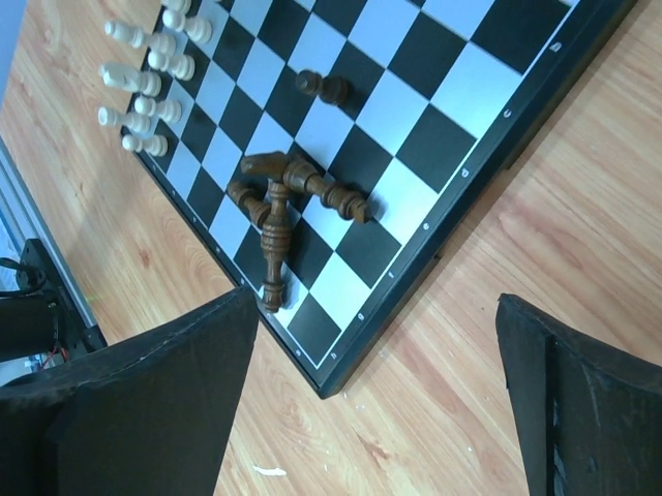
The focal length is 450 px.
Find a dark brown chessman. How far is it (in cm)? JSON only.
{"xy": [325, 87], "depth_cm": 23.5}
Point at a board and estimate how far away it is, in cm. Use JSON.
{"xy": [462, 72], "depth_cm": 20.4}
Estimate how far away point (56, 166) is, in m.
0.467
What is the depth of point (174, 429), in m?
0.093
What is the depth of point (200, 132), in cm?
31.2
